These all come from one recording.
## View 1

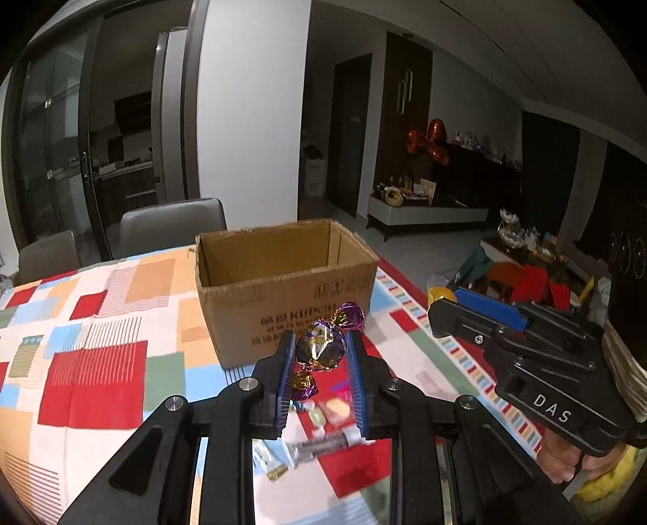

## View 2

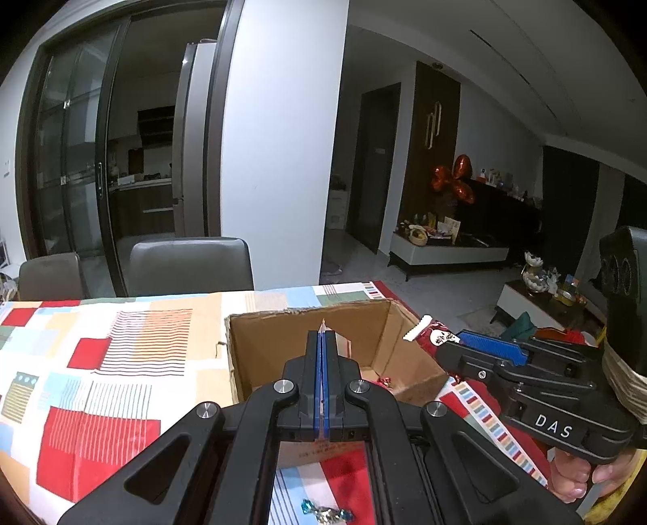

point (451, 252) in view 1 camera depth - 242 cm
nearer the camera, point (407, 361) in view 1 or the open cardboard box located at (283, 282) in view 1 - the open cardboard box located at (283, 282) in view 1
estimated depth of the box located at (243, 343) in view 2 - 30 cm
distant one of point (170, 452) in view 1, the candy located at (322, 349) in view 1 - the candy located at (322, 349) in view 1
